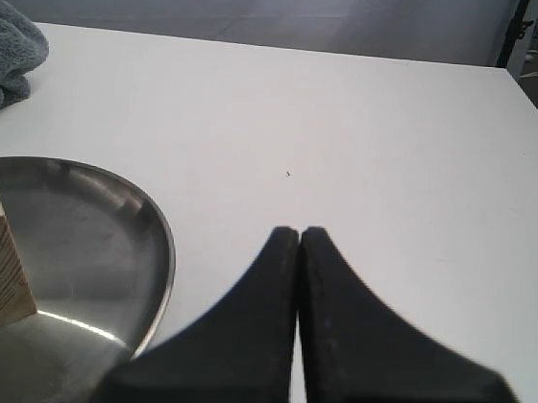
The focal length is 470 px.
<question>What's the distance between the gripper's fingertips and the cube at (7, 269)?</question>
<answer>Roughly 21.5 centimeters</answer>
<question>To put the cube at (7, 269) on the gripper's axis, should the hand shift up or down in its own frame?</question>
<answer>Down</answer>
